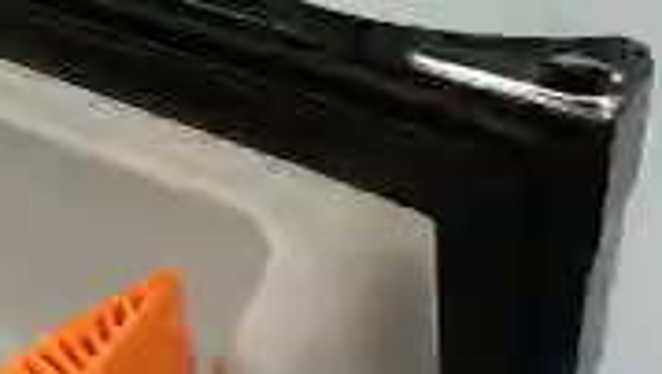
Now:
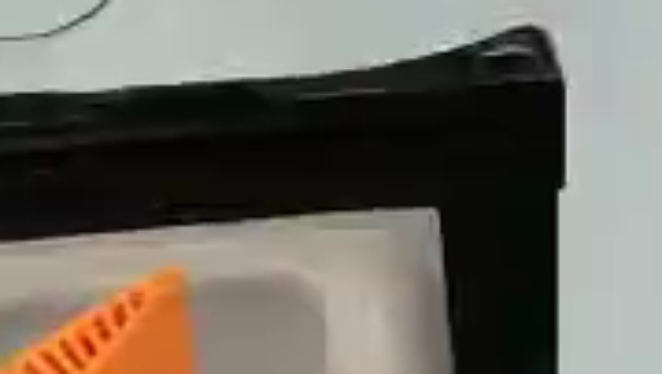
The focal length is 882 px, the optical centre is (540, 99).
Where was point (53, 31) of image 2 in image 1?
out of view
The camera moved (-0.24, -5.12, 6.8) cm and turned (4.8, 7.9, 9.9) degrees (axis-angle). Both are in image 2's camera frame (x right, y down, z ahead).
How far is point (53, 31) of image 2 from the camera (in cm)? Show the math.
In image 1: out of view, so can't triangulate
Estimated depth ≈ 211.0 cm
